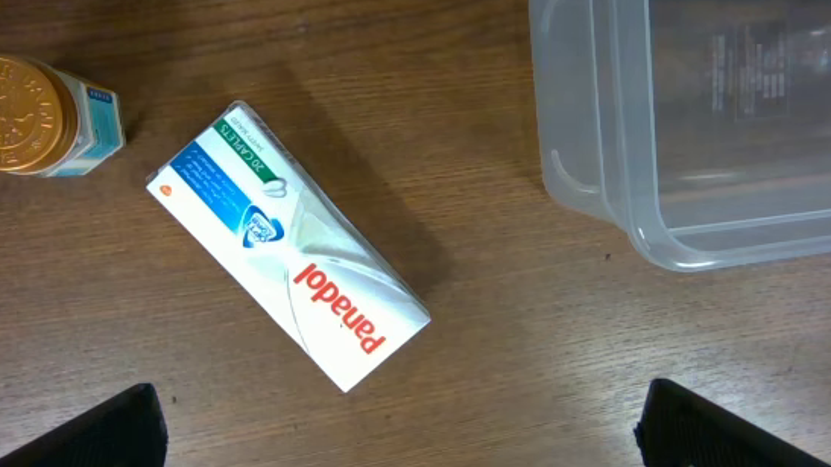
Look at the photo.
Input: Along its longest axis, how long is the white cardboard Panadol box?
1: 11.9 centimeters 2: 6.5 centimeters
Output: 1
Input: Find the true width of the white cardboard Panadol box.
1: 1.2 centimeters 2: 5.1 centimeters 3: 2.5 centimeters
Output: 2
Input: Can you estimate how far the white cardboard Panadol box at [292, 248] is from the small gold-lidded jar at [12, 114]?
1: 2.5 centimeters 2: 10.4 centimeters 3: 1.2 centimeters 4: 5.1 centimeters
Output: 2
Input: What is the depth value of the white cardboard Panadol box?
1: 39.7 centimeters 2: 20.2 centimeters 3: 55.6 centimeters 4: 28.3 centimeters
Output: 2
